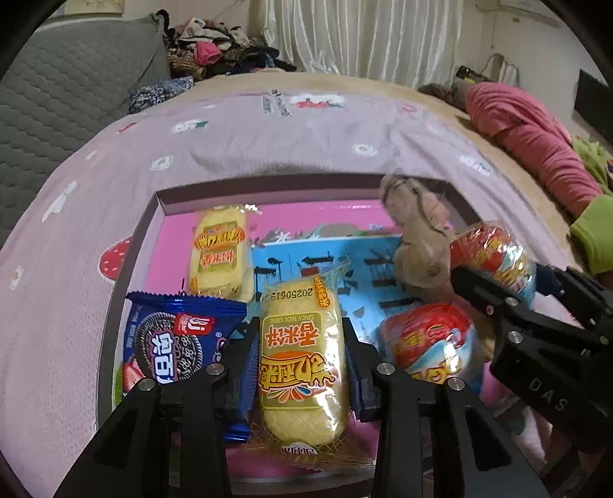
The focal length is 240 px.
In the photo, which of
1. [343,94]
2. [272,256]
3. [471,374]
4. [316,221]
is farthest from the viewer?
[343,94]

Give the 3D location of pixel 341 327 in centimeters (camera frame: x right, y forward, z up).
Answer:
(1.8, 10.3, -2.9)

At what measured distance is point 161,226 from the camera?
18.7 cm

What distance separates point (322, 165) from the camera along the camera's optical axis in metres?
0.247

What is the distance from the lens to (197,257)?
5.73 inches

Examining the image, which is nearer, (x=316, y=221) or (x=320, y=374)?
(x=320, y=374)

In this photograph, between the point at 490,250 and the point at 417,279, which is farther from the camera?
the point at 417,279

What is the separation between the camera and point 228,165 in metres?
0.243

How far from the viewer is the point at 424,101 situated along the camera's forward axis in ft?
2.497

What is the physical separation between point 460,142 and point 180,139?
555 millimetres

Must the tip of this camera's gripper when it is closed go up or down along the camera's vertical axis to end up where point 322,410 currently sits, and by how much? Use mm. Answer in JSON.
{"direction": "down", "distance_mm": 23}

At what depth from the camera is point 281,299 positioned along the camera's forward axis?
11.0cm

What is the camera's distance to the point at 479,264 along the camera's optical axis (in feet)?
0.366

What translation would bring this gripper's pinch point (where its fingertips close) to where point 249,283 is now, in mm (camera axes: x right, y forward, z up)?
(-35, 23, 21)

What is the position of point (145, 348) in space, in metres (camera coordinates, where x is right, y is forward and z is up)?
(-0.074, 0.087, -0.040)

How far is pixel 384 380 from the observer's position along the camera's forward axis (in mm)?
70

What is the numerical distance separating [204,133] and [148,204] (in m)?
0.209

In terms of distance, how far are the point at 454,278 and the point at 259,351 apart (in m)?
0.117

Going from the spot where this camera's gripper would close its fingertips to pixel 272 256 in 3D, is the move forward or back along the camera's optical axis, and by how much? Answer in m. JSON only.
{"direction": "forward", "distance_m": 0.046}

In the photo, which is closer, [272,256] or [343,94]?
[272,256]

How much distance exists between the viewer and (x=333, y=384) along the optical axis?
0.275 ft

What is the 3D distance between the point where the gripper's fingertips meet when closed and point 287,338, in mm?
35

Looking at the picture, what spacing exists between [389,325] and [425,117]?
24.15 inches

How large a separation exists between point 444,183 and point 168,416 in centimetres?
29.2

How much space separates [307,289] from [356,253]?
8.5 cm

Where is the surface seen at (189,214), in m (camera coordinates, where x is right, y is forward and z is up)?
(-0.105, 0.199, 0.044)

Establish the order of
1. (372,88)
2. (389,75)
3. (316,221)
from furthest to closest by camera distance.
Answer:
(389,75) > (372,88) > (316,221)
